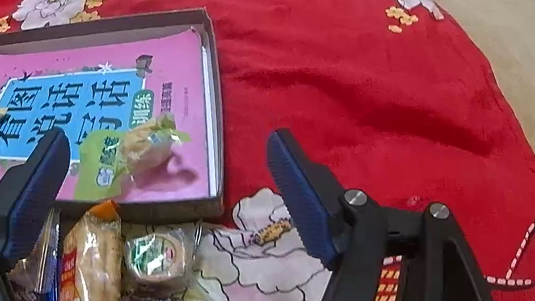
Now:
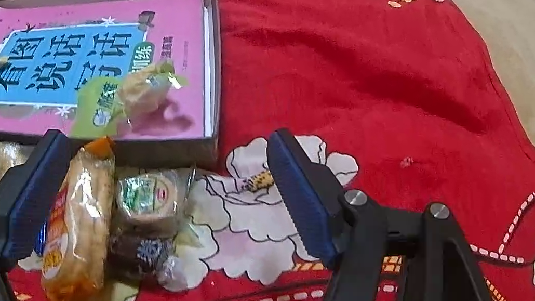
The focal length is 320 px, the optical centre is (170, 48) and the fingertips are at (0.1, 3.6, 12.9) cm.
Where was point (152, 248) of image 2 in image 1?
out of view
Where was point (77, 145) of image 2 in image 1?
[82, 209]
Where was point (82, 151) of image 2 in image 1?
[88, 215]
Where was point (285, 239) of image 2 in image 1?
[294, 289]
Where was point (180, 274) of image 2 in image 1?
out of view
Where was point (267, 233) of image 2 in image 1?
[275, 284]
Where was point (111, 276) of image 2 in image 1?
out of view
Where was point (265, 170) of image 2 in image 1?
[271, 222]
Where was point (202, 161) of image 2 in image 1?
[209, 216]
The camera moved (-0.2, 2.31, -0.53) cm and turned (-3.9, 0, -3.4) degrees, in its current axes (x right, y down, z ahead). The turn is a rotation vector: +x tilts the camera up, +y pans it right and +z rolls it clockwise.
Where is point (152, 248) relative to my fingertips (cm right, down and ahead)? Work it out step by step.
Same point in image 1: out of view, so can't triangulate
Depth ≈ 13.5 cm
Right of the camera ≈ -0.9 cm
Down from the camera ≈ 9.8 cm
Offset = (right, down, depth) − fingertips = (-0.9, 9.8, 13.5) − (0.1, 3.6, 12.9) = (-1.0, 6.2, 0.6) cm
If I closed now, would that point be between the fingertips? no
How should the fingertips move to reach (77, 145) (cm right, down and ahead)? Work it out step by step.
Same point in image 1: (82, 209)
Lens distortion: too large to triangulate
Depth ≈ 18.7 cm
Right of the camera ≈ -5.8 cm
Down from the camera ≈ 6.1 cm
Offset = (right, down, depth) − fingertips = (-5.8, 6.1, 18.7) − (0.1, 3.6, 12.9) = (-5.9, 2.5, 5.8) cm
If I closed now, would that point be between the fingertips? no
